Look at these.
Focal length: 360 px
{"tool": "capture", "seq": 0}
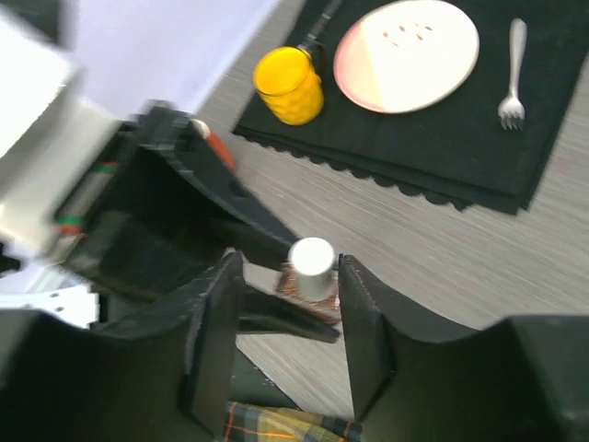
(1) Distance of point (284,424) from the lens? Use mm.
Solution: approximately 404 millimeters
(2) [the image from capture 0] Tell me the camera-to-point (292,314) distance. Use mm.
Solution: approximately 169 millimeters
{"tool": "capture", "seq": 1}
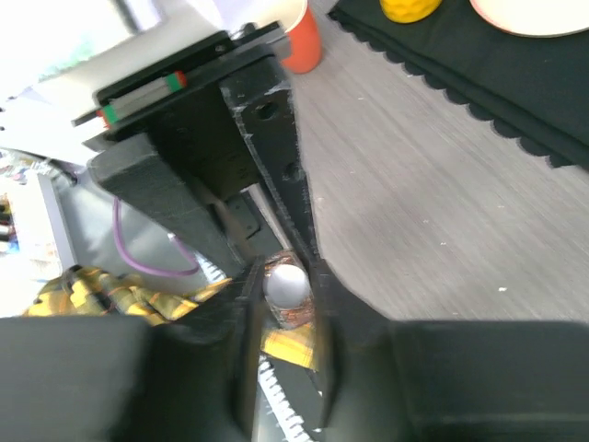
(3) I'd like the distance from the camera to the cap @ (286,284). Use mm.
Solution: approximately 125 millimeters
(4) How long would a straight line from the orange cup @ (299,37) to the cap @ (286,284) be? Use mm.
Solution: approximately 451 millimeters
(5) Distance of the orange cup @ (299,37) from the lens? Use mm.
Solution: approximately 486 millimeters
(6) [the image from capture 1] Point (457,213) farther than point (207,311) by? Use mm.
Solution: approximately 350 millimeters
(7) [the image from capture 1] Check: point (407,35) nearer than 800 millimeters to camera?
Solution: yes
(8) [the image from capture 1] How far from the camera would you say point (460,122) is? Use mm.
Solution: approximately 458 millimeters
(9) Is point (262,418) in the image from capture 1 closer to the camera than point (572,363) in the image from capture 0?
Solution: no
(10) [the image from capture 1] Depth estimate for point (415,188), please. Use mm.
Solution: approximately 462 millimeters
